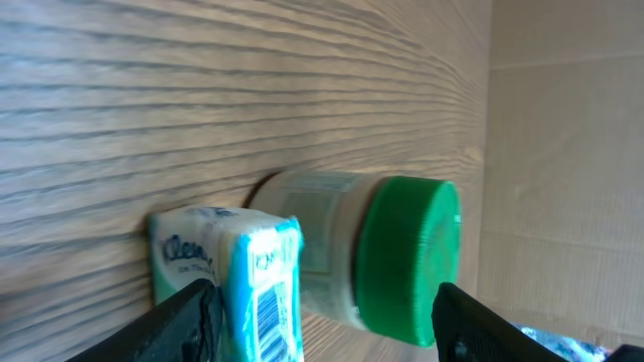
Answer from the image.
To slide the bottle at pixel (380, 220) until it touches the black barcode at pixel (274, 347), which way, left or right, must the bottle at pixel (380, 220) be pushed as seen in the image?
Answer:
left
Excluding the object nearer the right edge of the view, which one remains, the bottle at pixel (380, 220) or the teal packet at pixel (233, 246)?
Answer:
the teal packet
